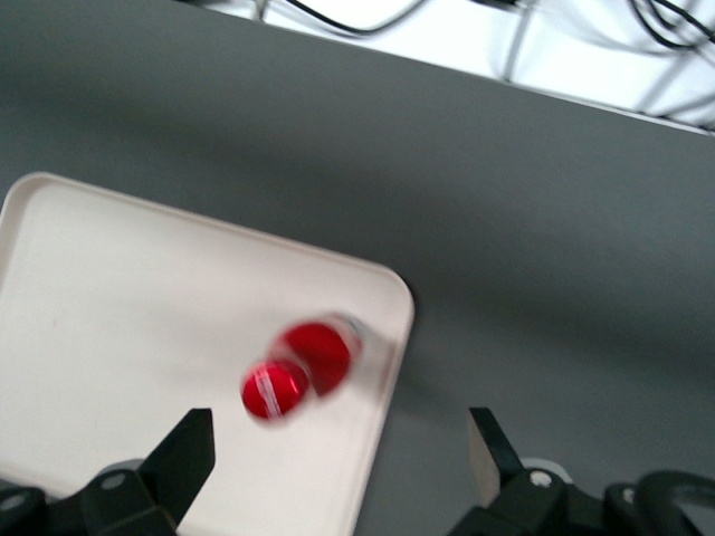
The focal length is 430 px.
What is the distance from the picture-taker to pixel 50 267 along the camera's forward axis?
1.292 ft

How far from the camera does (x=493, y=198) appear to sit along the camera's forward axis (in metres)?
0.37

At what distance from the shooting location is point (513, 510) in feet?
0.27

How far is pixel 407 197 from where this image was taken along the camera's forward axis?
378 millimetres

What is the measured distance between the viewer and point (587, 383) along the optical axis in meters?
0.37

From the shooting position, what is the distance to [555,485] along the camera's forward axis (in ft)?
0.30

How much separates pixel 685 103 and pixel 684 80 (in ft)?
0.06

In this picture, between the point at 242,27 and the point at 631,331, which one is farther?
the point at 242,27

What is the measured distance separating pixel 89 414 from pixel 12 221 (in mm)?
193

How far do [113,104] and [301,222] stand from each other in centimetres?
20.9

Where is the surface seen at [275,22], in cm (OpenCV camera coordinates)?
(-8.0, -22.5, 39.1)

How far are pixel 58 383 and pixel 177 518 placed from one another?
362mm

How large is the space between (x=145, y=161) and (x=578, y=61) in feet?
1.31

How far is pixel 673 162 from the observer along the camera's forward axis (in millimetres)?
366

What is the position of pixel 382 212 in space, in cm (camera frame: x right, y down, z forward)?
(1.8, -4.9, 37.9)

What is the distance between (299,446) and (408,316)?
0.15 metres

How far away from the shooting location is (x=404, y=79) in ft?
1.25

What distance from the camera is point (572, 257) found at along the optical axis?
36.9cm

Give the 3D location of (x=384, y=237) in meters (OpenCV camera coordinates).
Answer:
(0.020, -0.028, 0.378)

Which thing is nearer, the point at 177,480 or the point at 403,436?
the point at 177,480

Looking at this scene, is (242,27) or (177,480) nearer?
(177,480)
